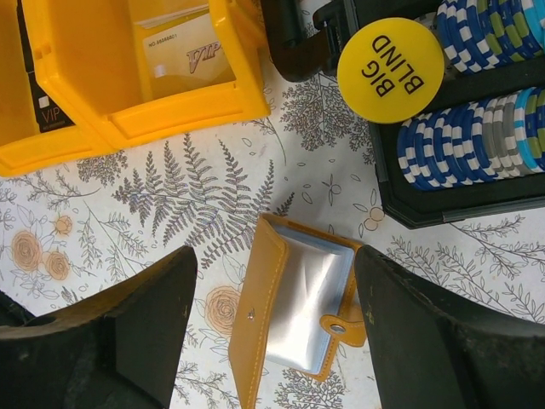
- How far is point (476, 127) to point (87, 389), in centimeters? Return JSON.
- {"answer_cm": 17.6}
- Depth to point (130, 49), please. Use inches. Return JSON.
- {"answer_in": 11.0}
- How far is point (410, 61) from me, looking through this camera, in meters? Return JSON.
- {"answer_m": 0.175}
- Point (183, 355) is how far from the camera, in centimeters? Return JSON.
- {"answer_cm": 30.0}
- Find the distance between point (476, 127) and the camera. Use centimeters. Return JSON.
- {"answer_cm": 16.6}
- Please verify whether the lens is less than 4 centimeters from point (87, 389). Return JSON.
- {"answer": false}
